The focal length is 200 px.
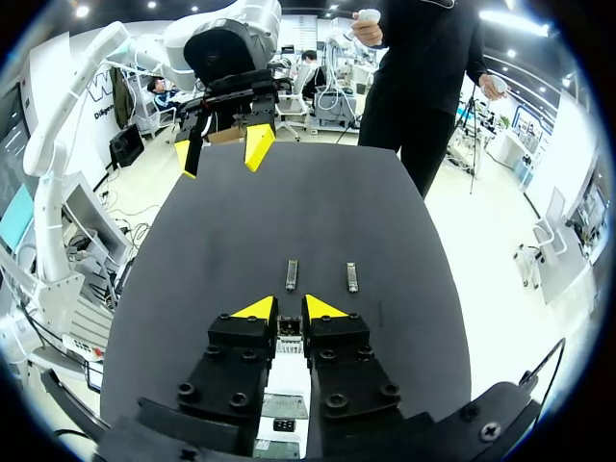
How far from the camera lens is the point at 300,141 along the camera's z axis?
7.361 feet

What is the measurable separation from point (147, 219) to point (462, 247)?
2.72 m

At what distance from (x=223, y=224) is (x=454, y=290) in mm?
486

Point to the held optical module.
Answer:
[289,327]

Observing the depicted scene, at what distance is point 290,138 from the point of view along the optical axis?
2281 mm

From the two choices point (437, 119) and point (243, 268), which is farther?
point (437, 119)

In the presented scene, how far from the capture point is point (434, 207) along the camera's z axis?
1554 millimetres

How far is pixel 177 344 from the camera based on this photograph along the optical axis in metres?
0.25

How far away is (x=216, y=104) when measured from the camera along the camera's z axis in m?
0.19

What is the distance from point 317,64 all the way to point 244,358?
117.53 inches

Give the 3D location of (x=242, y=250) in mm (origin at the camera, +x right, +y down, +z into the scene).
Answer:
(-101, 47, 365)

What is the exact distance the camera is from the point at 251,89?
0.584ft

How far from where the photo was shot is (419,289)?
0.987 feet

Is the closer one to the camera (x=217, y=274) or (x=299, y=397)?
(x=299, y=397)

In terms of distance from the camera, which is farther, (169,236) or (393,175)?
(393,175)

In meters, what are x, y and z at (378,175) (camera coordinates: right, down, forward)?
(0.218, -0.132, 0.502)

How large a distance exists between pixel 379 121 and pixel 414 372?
82.6 centimetres

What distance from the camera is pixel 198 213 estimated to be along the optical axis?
42.8 centimetres
